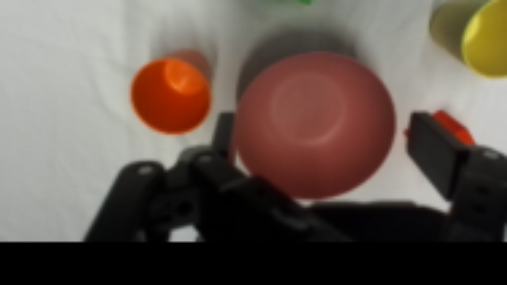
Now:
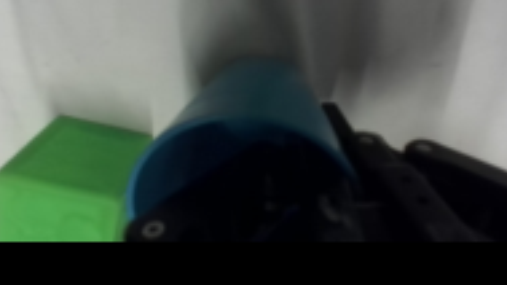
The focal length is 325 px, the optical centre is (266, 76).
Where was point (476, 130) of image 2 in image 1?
out of view
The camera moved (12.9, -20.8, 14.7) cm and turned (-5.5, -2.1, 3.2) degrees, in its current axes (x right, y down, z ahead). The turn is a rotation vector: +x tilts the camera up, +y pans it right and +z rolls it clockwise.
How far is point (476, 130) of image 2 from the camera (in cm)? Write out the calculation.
Match in image 1: out of view, so can't triangulate
Depth by eye ≈ 19.0 cm
